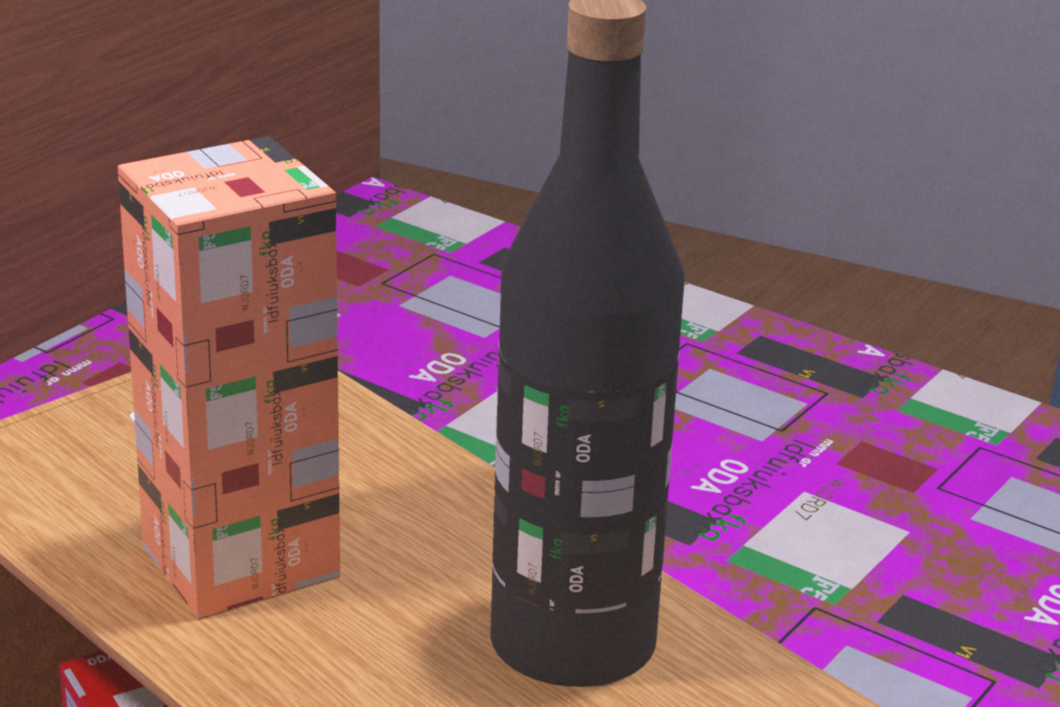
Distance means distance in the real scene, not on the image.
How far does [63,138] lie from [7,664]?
2.159 feet

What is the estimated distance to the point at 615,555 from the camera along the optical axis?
90.1 cm

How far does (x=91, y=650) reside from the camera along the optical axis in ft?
3.971

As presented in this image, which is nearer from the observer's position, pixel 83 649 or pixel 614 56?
pixel 614 56

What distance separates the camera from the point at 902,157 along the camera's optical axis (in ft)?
12.440

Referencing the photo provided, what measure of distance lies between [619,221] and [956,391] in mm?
976

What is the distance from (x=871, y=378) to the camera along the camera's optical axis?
177.1 centimetres

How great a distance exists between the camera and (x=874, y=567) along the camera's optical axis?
152.8cm

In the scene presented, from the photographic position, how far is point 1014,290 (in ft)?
12.504

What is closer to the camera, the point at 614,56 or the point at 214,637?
the point at 614,56

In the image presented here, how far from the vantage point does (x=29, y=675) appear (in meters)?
1.185

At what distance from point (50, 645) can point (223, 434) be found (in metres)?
0.321

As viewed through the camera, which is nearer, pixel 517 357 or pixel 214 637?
pixel 517 357

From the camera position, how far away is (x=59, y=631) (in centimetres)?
118.8

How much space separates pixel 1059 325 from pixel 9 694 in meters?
2.841

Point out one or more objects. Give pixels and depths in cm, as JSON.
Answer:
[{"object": "box", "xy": [233, 370], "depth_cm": 91.4}]

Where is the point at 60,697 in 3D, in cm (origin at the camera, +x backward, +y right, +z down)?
(-120.8, -26.8, 19.7)

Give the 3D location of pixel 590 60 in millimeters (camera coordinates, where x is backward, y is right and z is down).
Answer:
(-816, 23, -113)
